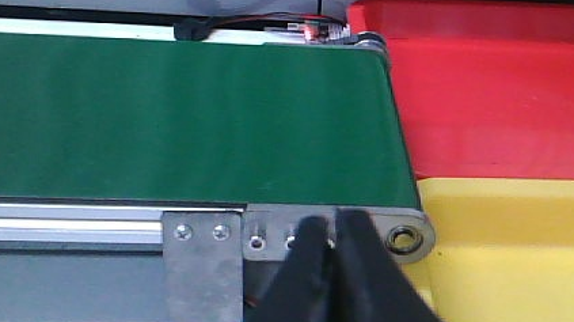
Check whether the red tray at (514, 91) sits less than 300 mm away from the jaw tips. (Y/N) N
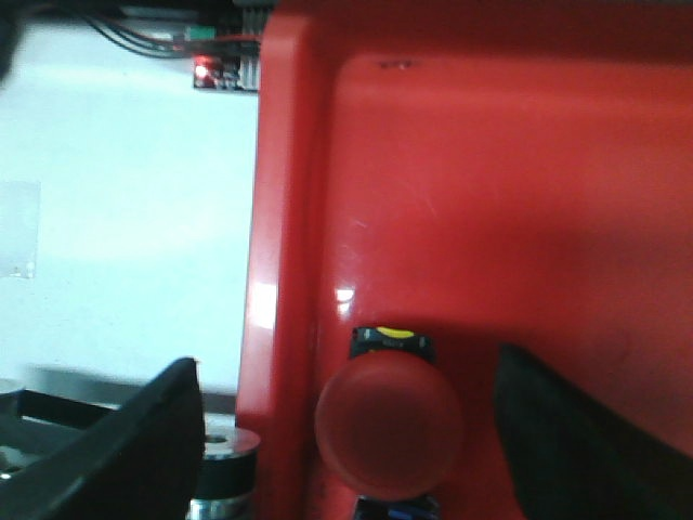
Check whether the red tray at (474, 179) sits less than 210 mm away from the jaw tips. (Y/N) Y
